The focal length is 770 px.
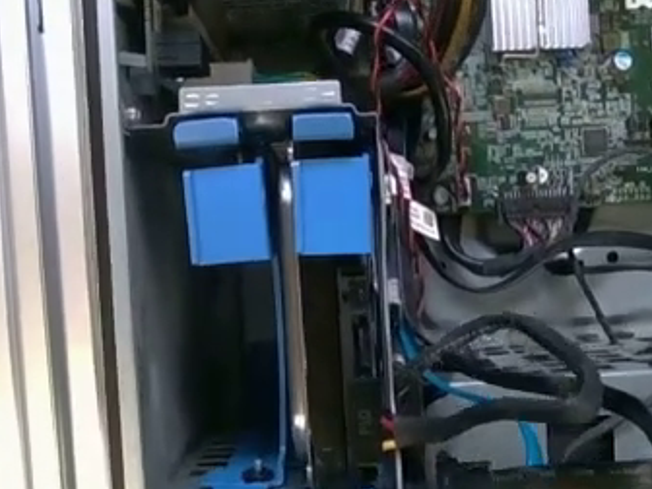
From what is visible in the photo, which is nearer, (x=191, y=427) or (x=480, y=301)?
(x=191, y=427)

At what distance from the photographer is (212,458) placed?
0.261 meters

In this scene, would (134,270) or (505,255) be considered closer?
(134,270)

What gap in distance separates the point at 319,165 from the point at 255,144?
20mm

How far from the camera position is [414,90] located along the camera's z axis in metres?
0.301

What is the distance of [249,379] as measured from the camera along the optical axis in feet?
1.141

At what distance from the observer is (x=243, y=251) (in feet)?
0.694

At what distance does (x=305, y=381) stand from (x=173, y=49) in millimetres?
104

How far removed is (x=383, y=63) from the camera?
1.009 feet

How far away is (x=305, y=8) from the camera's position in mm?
309

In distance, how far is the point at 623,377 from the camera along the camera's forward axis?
0.887ft

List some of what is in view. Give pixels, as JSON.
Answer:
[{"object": "wires", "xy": [586, 392]}]

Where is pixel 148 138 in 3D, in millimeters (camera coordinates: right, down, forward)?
(-49, -29, 215)

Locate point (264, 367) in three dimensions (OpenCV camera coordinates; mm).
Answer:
(-27, 56, 347)

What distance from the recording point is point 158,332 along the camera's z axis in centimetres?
23.3

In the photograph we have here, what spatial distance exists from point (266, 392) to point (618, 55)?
0.219 metres

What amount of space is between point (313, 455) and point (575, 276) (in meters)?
0.191
